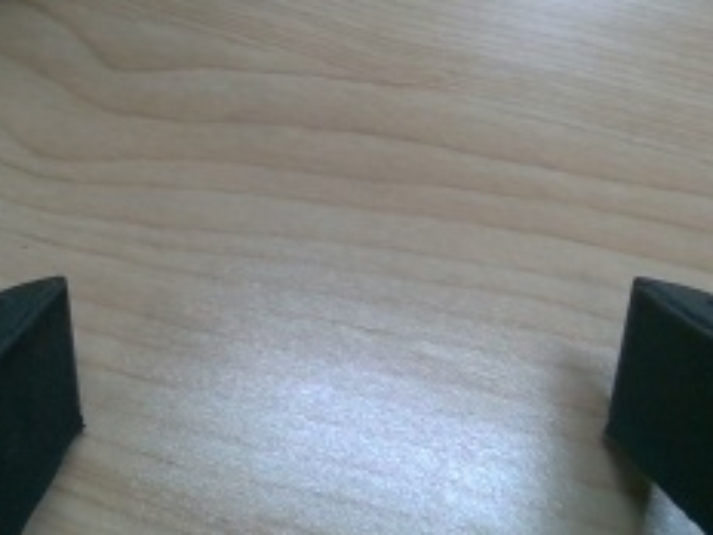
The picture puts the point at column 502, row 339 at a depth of 0.110 metres.
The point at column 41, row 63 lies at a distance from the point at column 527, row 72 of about 0.099 metres.
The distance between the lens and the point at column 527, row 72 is 0.139 metres.
